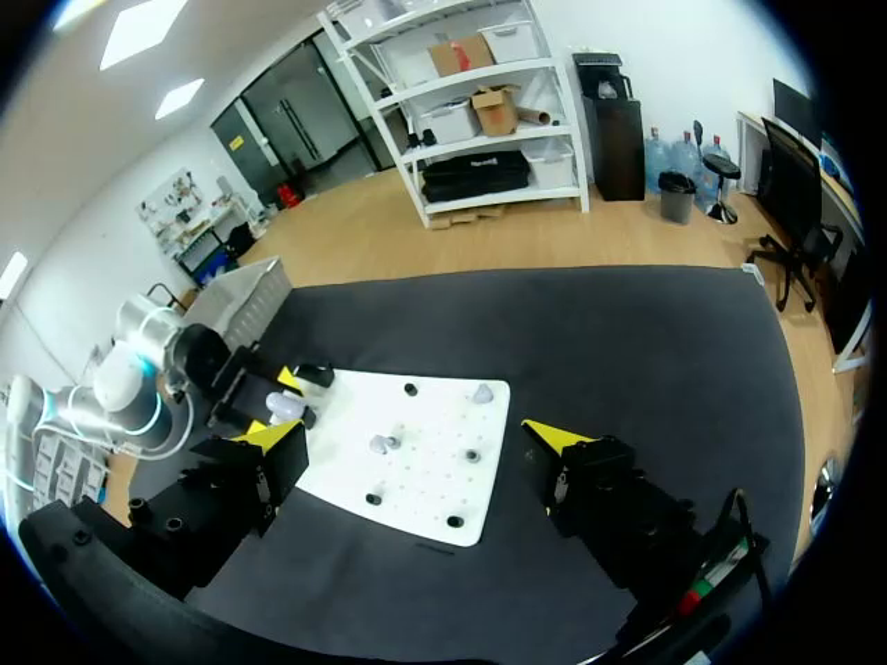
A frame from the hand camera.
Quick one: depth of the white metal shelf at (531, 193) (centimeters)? Roughly 164.8 cm from the viewpoint.
